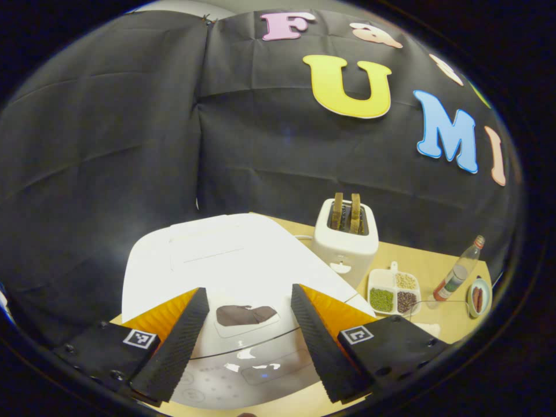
i need the depth for the spot at (178, 147)
[cm] No need to be exact.

Approximately 59 centimetres.

i need the depth for the spot at (332, 127)
[cm] No need to be exact.

Approximately 54 centimetres.

i need the depth for the spot at (165, 151)
[cm] No need to be exact.

Approximately 55 centimetres.

i need the depth for the spot at (398, 171)
[cm] No need to be exact.

Approximately 50 centimetres.

i need the depth for the spot at (179, 202)
[cm] No need to be exact.

Approximately 67 centimetres.

i need the depth for the spot at (208, 164)
[cm] No need to be exact.

Approximately 76 centimetres.

Distance from camera to the spot at (219, 110): does it exceed 40 centimetres?

yes

